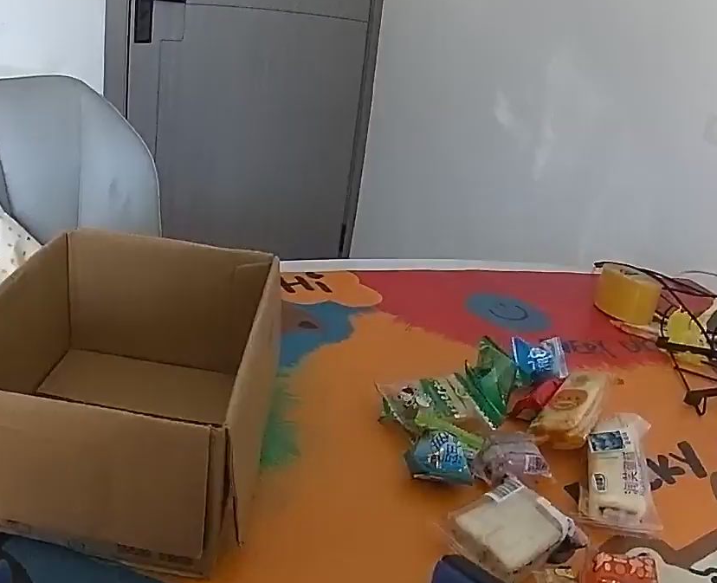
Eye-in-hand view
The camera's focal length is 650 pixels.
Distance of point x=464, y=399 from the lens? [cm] 45.2cm
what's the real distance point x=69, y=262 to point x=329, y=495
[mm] 239mm
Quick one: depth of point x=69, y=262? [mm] 419mm
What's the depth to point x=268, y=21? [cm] 188.1cm
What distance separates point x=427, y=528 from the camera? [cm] 35.4cm
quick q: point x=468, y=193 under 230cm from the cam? Yes
